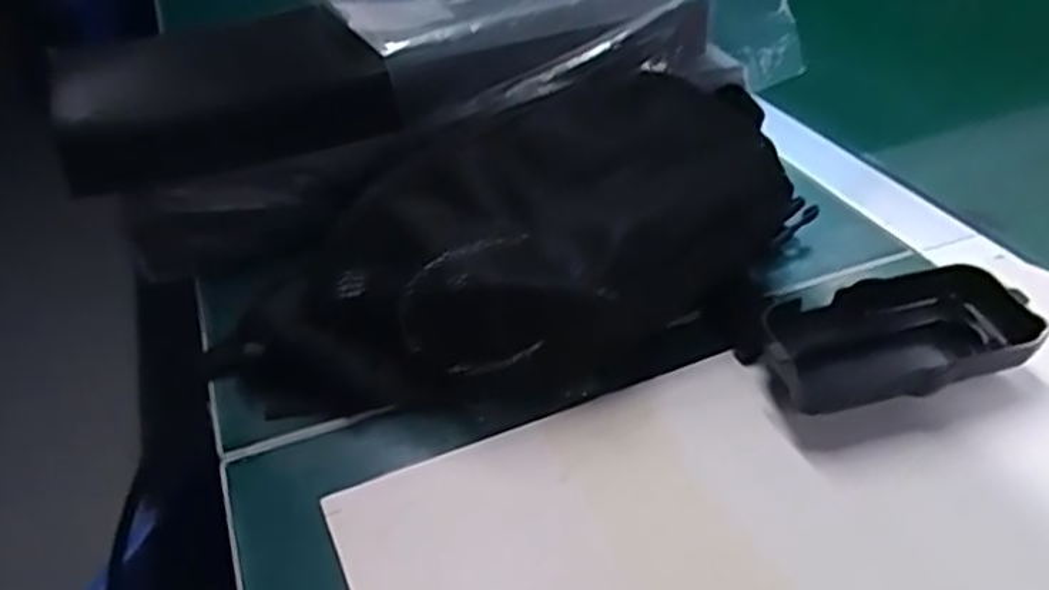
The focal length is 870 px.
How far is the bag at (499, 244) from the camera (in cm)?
39.2
